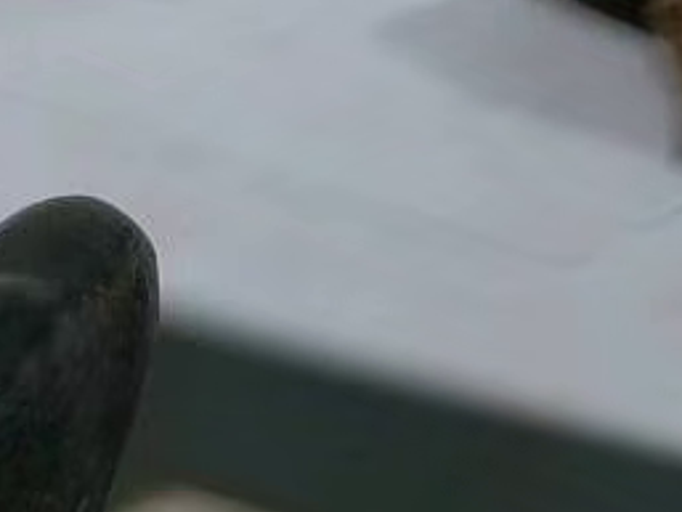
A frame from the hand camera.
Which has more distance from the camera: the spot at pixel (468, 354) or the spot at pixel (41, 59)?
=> the spot at pixel (41, 59)
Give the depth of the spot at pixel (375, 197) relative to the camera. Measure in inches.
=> roughly 8.1 in
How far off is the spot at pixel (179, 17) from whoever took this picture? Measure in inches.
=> roughly 9.7 in
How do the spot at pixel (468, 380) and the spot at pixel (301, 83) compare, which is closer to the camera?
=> the spot at pixel (468, 380)
